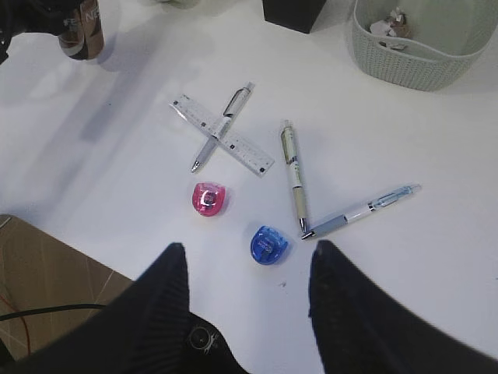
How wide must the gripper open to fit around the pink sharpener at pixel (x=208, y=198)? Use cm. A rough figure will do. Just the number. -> 4
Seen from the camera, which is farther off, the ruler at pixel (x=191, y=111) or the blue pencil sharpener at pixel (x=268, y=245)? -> ruler
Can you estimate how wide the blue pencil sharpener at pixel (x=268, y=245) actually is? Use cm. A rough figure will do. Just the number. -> 4
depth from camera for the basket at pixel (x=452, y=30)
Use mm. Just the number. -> 515
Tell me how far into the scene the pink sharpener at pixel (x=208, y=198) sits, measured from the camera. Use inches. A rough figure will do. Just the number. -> 18
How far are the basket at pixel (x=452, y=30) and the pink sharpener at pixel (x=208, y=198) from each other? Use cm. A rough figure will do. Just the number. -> 39
